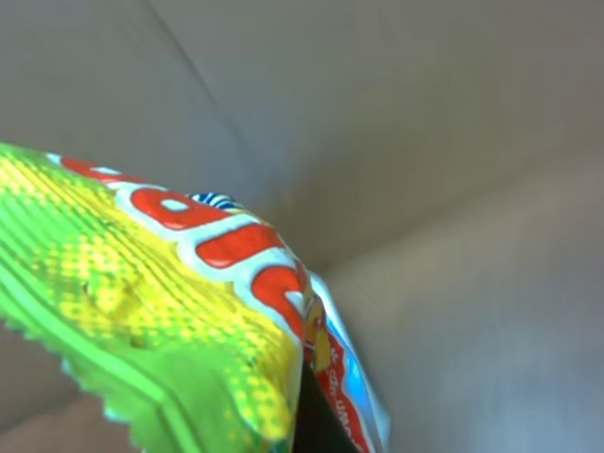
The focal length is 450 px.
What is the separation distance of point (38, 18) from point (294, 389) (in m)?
0.25

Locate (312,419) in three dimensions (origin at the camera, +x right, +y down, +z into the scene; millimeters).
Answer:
(1, 29, 67)

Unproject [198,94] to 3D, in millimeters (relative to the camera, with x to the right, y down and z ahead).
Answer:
(-67, -85, 283)

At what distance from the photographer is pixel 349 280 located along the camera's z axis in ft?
1.50

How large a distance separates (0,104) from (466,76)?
1.022 feet

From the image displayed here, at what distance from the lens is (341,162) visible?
0.36 meters

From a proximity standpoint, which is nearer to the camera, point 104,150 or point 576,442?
point 104,150

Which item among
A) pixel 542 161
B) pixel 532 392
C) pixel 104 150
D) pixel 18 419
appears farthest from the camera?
pixel 18 419

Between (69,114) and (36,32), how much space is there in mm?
52

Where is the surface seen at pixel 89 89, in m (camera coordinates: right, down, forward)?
(-0.128, -0.083, 0.259)

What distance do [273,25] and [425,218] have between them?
0.811ft

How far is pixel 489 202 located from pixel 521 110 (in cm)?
10.0

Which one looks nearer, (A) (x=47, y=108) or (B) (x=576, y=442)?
(A) (x=47, y=108)

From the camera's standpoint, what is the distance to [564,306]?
37.1cm

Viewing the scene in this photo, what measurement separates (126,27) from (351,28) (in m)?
0.14

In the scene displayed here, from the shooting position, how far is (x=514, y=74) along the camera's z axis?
1.139ft

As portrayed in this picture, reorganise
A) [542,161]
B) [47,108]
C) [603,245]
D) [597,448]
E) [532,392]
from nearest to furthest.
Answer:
[47,108], [597,448], [532,392], [603,245], [542,161]

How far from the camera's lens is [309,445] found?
0.06m

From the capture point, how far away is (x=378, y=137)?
1.158 ft

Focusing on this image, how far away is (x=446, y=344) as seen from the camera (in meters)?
0.39

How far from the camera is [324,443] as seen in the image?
0.201ft

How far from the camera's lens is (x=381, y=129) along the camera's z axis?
347 millimetres

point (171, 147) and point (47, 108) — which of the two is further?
point (171, 147)
